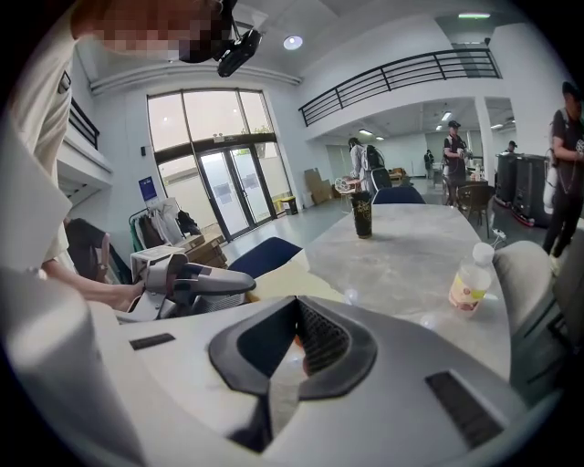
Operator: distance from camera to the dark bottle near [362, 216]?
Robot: Its depth is about 0.49 meters.
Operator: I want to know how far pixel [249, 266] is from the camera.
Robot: Somewhere near 0.48 meters.
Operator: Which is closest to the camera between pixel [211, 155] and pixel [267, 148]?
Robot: Pixel [211, 155] is nearer the lens.
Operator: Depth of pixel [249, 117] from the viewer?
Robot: It's about 3.20 meters away.
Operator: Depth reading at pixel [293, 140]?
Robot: 3.83 meters.
